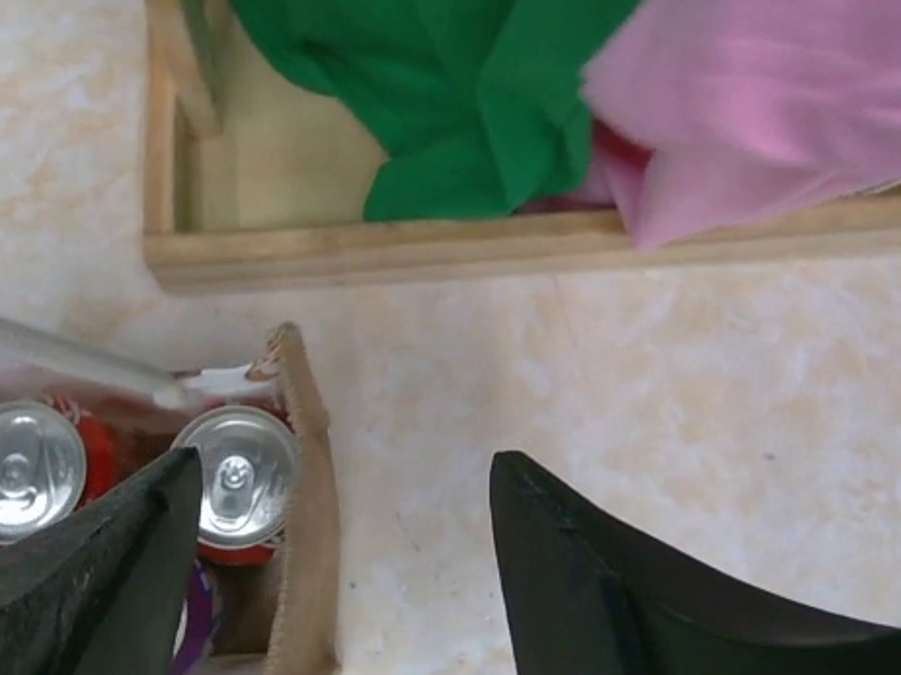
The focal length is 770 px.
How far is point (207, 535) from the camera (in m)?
0.285
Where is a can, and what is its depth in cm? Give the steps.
Pixel: (250, 451)
Edge pixels: (229, 406), (261, 563)
Size in pixels = √((261 − 229)² + (563 − 406)²) = 160 px
Actual size ≈ 6.2 cm
Distance from the camera = focal length × actual size ÷ size in pixels = 770 × 6.2 ÷ 160 = 29.8 cm
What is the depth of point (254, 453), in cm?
29.1
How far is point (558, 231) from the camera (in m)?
0.387
